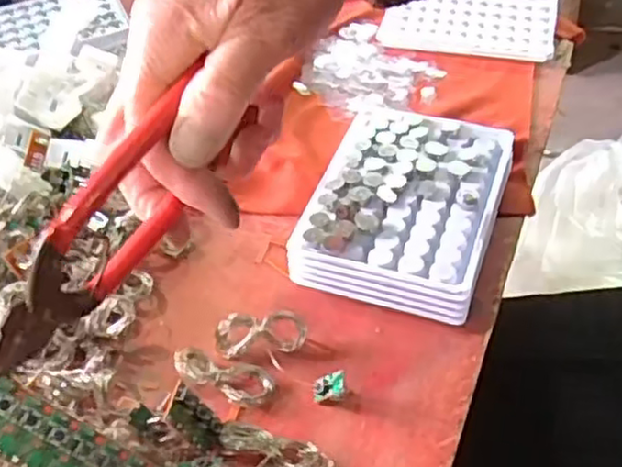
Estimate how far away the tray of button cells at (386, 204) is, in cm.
39.5
